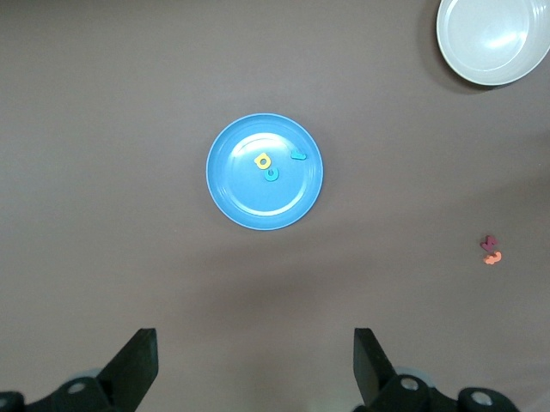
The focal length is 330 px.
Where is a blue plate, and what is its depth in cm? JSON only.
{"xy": [264, 163], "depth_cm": 57.5}
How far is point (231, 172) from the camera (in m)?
0.576
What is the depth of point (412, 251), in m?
0.611
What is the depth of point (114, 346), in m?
0.629
